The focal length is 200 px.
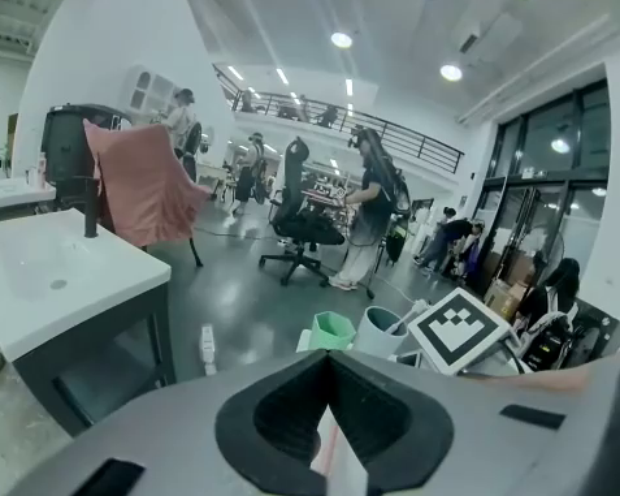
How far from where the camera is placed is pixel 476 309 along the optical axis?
131 millimetres

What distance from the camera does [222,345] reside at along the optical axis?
82.8 centimetres

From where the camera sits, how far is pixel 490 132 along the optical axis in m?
3.434

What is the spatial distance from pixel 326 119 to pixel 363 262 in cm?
554.5

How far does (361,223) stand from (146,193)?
1.516 metres

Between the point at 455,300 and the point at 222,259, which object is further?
the point at 222,259

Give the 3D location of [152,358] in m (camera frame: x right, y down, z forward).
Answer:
(-0.478, 0.325, 0.457)

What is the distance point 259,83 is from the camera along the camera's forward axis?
18.025ft

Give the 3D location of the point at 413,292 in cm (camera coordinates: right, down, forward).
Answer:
(132.1, 56.1, 226.3)

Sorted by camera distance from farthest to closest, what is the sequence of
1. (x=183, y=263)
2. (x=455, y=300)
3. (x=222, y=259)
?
(x=222, y=259), (x=183, y=263), (x=455, y=300)

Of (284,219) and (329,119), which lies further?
(329,119)

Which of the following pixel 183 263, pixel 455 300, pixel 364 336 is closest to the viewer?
pixel 455 300

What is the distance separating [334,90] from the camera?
5187 mm

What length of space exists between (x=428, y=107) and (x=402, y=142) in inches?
55.17

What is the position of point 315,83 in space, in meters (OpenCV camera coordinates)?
(0.088, -5.201, 5.223)

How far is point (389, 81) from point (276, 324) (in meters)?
6.751

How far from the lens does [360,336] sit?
306 millimetres

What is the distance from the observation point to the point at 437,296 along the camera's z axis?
2366mm

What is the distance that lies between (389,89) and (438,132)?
1.951m

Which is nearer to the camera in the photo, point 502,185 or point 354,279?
point 354,279

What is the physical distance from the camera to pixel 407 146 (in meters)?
5.013

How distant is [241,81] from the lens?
5.450 m

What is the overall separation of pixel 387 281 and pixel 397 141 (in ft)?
15.564
